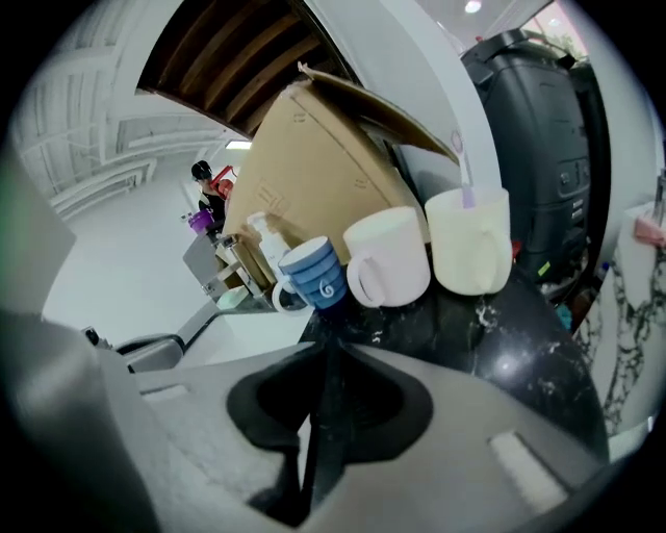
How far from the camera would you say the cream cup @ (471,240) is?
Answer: The cream cup @ (471,240) sits about 0.106 metres away.
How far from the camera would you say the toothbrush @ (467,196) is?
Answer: The toothbrush @ (467,196) sits about 0.133 metres away.
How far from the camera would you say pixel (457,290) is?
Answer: Pixel (457,290) sits about 0.141 metres away.
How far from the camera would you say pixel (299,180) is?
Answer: Pixel (299,180) sits about 0.225 metres away.
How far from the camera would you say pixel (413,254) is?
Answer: Pixel (413,254) sits about 0.145 metres away.
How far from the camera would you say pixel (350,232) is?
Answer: Pixel (350,232) sits about 0.176 metres away.
